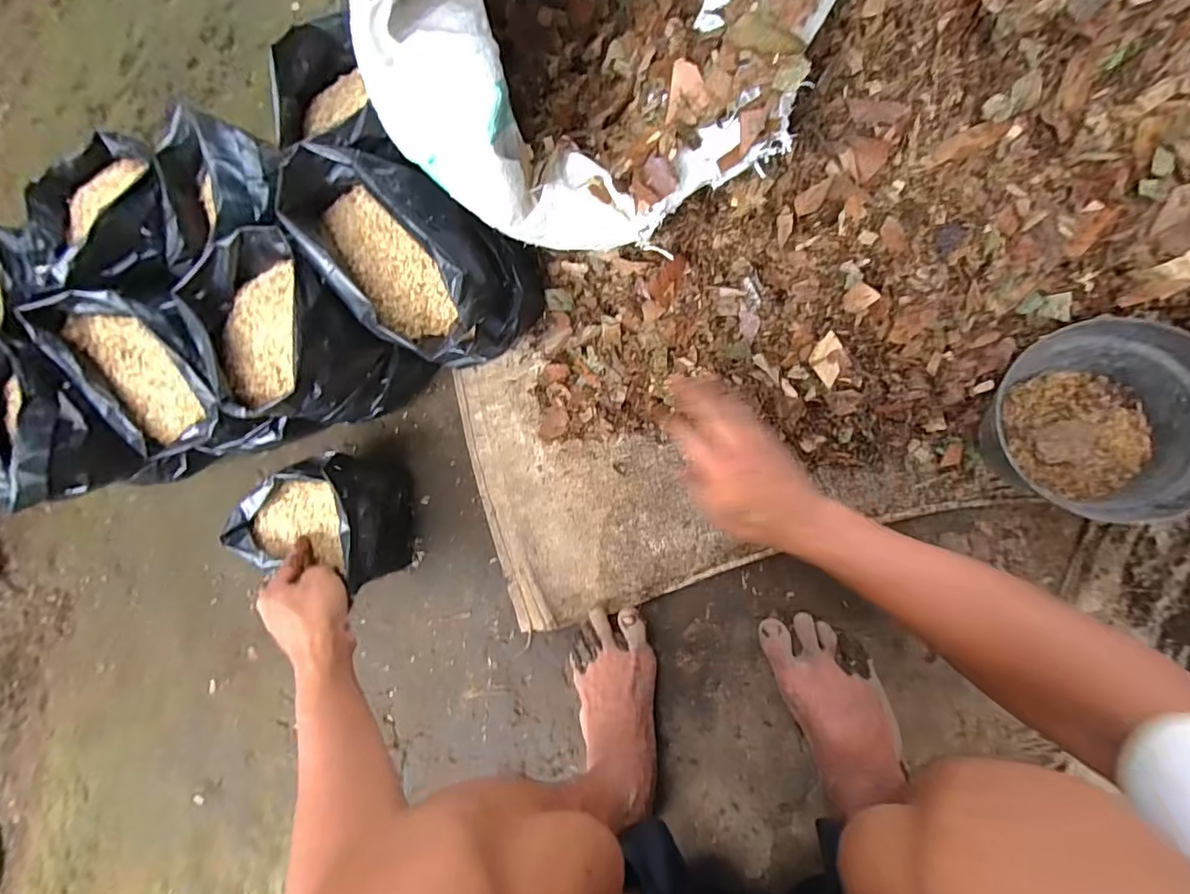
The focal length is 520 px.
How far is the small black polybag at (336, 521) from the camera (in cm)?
58.5
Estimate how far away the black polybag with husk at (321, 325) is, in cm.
56.9
